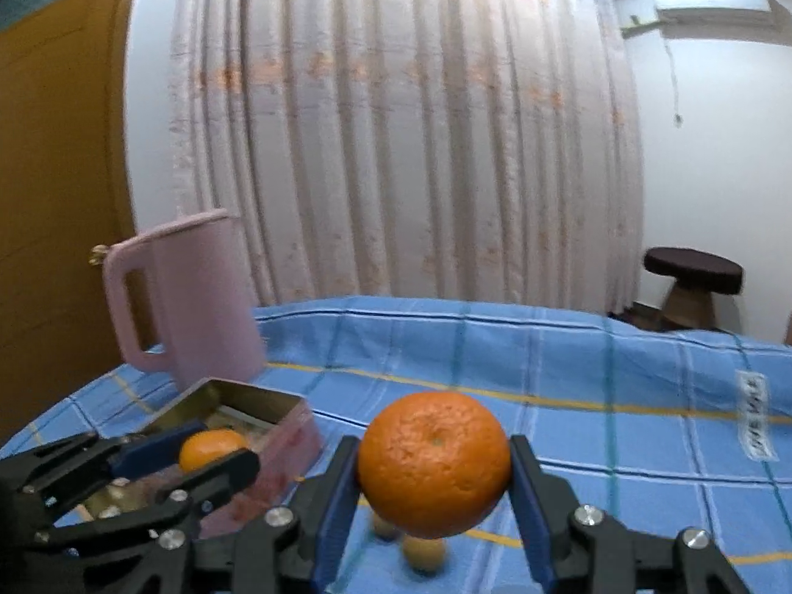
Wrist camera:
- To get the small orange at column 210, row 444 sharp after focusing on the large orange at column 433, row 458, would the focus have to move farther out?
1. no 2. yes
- 2
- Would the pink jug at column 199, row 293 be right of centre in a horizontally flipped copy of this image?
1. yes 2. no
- 1
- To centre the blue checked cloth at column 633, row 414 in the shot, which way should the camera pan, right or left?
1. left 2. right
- 2
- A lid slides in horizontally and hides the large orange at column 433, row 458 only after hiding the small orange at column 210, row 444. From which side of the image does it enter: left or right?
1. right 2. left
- 2
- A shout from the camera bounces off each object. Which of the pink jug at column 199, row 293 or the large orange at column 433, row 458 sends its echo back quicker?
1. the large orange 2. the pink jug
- 1
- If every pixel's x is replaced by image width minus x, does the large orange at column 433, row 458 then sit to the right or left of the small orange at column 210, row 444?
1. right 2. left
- 2
